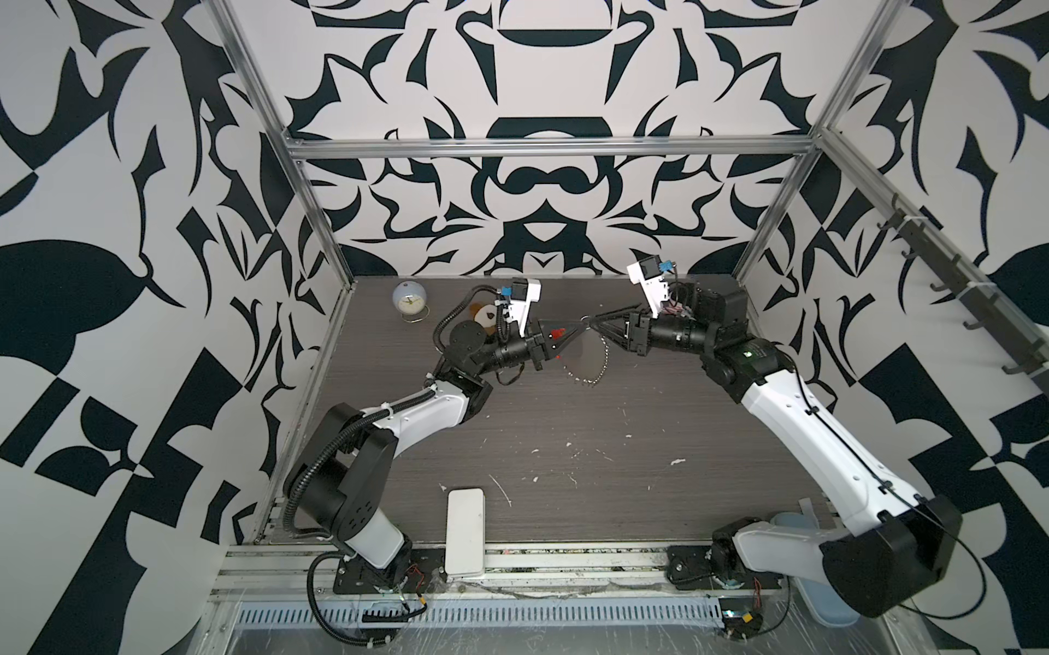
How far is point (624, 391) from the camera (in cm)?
100.3
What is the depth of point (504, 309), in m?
0.675
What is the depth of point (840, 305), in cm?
89.1
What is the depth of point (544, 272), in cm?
127.7
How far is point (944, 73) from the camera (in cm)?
68.9
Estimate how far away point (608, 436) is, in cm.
92.8
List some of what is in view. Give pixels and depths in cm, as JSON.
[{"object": "white rectangular box", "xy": [466, 507], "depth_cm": 78.0}]
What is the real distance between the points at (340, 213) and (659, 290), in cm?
88.9
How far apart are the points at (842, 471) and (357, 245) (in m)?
1.178
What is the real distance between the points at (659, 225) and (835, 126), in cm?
42.7
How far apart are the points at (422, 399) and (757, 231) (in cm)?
104.1
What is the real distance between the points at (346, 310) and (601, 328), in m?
0.836
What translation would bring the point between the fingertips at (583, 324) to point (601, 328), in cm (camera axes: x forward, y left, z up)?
-3.2, -2.5, -0.6
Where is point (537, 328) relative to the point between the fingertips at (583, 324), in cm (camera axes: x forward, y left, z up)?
-4.1, 7.9, -0.7
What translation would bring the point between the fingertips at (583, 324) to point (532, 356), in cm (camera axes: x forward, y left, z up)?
-4.2, 8.7, -5.1
